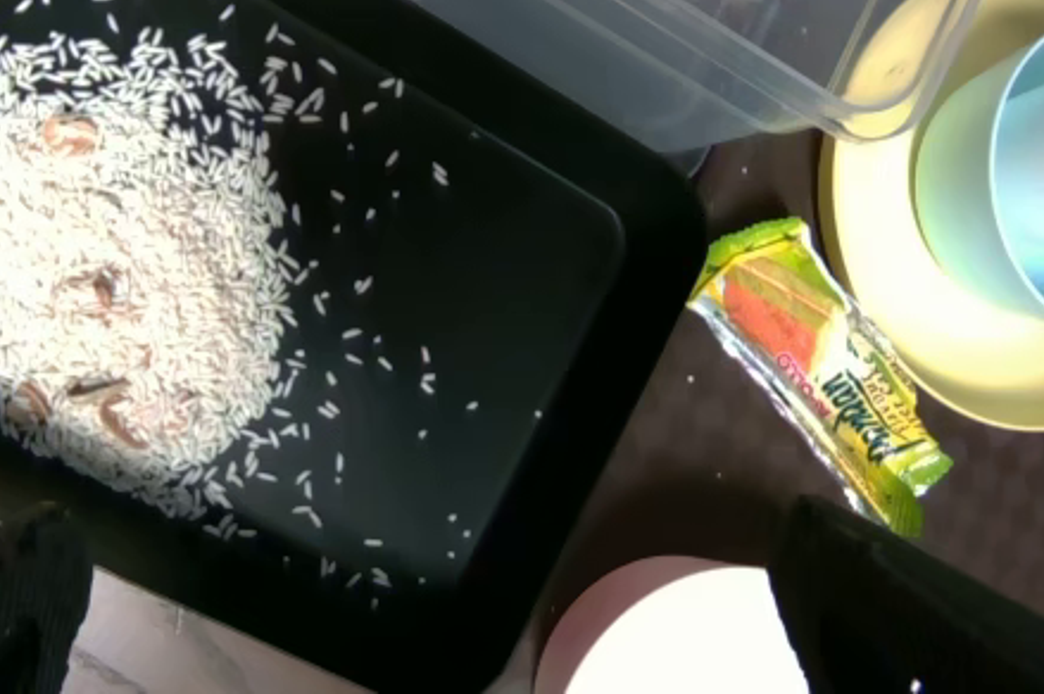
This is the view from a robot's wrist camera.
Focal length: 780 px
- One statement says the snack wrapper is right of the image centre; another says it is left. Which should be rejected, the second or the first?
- the second
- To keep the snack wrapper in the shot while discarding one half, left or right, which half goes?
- left
